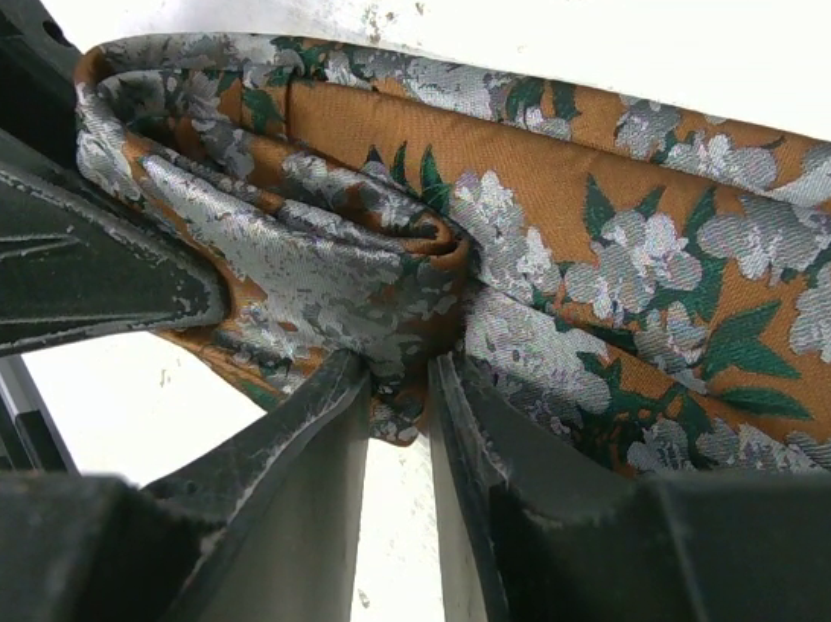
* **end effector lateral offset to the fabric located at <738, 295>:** Right by 0.053m
